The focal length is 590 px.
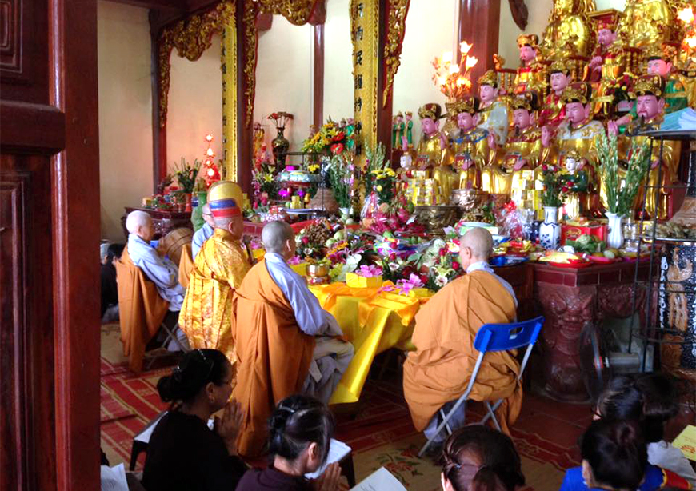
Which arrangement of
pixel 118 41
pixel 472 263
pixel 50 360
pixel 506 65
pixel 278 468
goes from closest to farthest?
pixel 50 360 < pixel 278 468 < pixel 472 263 < pixel 506 65 < pixel 118 41

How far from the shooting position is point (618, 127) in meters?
6.20

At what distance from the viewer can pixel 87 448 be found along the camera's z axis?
32.2 inches

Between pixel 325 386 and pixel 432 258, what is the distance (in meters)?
1.08

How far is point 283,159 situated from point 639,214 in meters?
6.93

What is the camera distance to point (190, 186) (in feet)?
31.2

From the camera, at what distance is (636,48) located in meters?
7.04

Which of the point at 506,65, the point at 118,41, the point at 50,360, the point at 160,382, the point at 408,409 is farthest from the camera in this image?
the point at 118,41

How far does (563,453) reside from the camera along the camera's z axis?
10.0 ft

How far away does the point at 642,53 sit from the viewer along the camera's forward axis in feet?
23.1

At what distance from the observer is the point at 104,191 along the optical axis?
10719mm

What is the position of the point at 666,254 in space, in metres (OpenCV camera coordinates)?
(2.07, 0.06, 3.85)

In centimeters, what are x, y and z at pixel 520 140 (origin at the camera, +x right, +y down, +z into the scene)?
(199, -122, 682)

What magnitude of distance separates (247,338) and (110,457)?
0.91 metres

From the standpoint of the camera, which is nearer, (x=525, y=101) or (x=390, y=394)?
(x=390, y=394)

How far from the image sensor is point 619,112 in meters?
6.69

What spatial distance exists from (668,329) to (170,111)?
33.5 ft

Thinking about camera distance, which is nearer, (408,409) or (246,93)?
(408,409)

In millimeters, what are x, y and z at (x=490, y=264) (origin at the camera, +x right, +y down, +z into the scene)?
(910, 120, 3762)

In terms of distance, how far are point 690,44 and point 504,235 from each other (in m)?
4.33

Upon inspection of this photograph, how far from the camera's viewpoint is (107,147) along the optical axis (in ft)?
35.6

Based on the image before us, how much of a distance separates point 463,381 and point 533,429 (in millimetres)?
855
